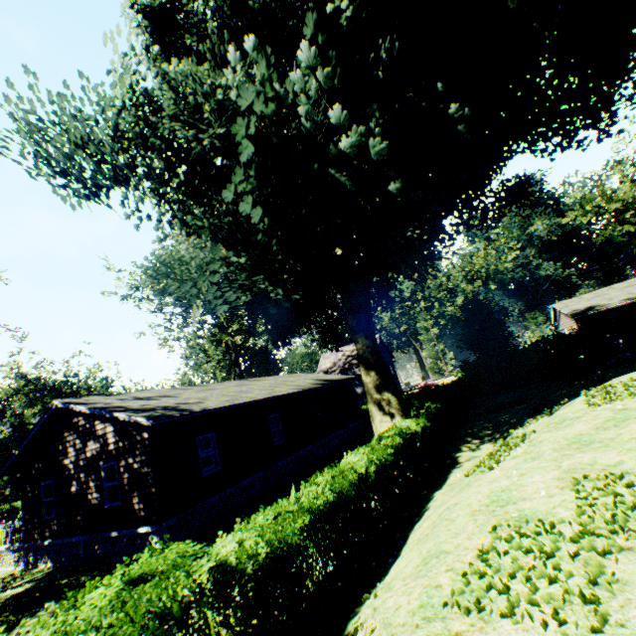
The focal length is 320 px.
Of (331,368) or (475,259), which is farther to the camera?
(331,368)

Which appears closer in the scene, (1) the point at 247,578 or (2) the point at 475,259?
(1) the point at 247,578

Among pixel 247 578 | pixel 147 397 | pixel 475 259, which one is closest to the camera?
pixel 247 578

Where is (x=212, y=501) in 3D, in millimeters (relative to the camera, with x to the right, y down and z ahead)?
(-4347, 7531, 13062)

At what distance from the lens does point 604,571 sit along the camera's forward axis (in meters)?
2.90

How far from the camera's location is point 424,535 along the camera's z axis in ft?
19.4

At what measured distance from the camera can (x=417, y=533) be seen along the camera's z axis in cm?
645

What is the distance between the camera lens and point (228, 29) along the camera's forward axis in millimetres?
9844

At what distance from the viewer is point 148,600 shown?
359 cm

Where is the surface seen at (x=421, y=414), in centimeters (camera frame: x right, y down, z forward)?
(462, 431, 1416)

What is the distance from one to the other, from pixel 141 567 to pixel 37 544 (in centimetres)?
1596

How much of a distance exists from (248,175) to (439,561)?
9945 mm

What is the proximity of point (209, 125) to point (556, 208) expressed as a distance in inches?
3641

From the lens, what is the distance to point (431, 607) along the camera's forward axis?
3.63 meters

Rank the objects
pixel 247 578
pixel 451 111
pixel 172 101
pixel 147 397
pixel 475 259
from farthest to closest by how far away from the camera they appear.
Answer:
pixel 475 259, pixel 147 397, pixel 451 111, pixel 172 101, pixel 247 578

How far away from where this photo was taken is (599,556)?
312cm

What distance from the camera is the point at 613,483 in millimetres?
4109

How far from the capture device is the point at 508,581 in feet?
11.2

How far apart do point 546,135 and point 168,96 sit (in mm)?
19063

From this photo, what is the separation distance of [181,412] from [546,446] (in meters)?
11.2

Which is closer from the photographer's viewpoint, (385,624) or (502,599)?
(502,599)

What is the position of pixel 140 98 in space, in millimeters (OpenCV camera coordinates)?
(-5922, -7316, 10617)

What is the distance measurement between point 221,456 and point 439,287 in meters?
46.0
